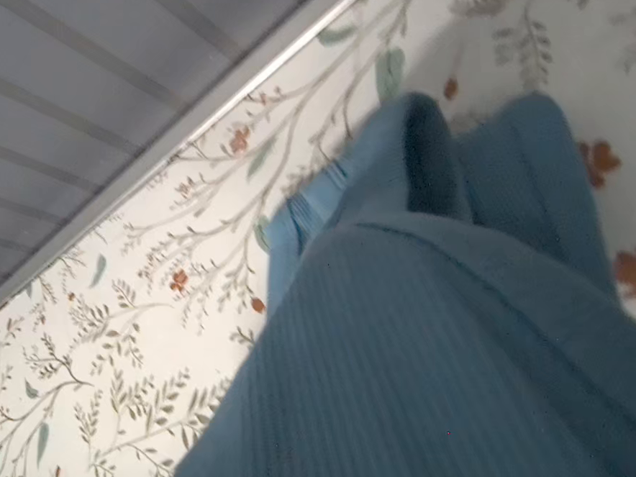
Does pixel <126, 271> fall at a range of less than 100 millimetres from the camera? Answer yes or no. no
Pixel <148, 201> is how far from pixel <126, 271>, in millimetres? roughly 50 millimetres
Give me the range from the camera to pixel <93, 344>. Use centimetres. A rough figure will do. roughly 33 centimetres
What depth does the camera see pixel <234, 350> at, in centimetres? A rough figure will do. roughly 27 centimetres
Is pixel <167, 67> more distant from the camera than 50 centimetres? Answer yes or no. no
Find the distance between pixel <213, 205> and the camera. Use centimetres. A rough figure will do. roughly 30 centimetres
